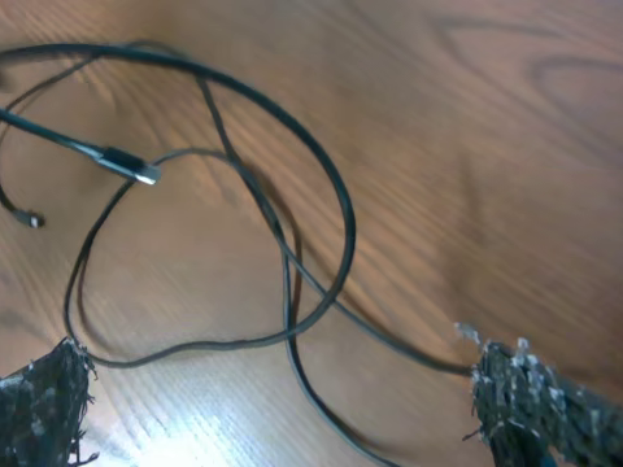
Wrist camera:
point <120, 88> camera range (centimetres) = 42
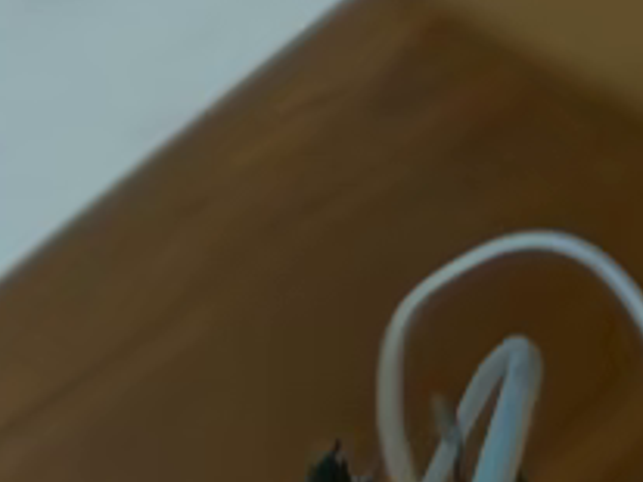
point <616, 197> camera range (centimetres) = 48
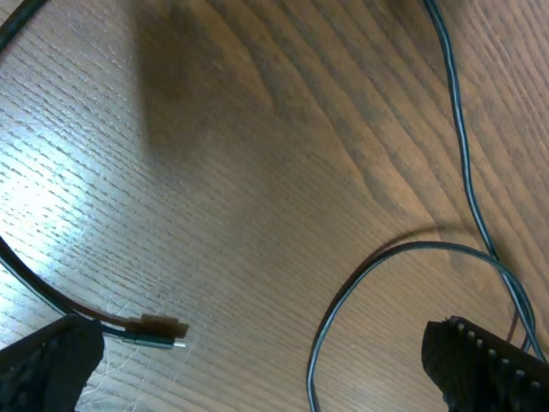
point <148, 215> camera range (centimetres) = 18
